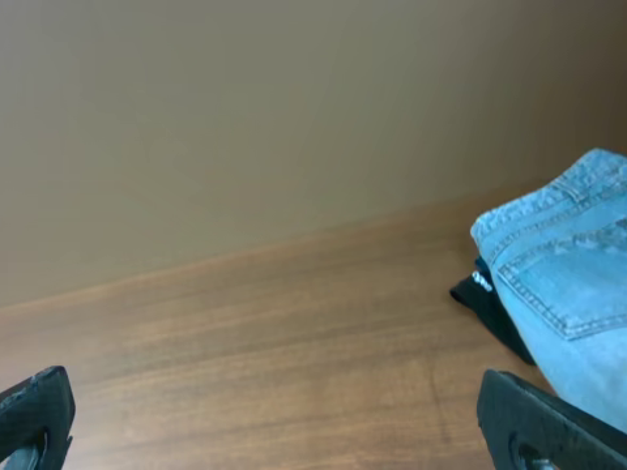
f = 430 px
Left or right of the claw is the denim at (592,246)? right
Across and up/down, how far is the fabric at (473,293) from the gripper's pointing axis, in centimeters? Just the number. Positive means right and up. [20, -17]
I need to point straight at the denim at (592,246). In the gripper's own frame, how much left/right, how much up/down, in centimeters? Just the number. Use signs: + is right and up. [29, -10]
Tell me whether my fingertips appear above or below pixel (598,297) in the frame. below
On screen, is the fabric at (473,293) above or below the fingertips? above
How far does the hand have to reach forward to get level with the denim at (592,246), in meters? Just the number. 0.28
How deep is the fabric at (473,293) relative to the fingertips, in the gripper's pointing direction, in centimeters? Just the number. 31
